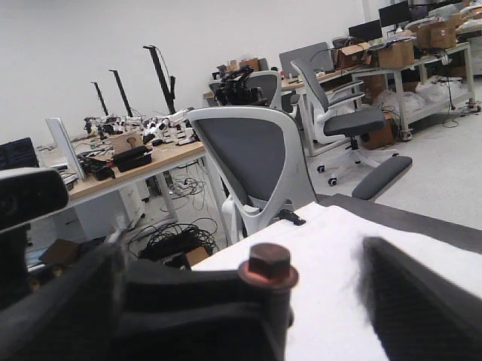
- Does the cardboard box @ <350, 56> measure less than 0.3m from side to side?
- yes
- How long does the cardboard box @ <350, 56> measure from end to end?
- I'd guess 0.25m.
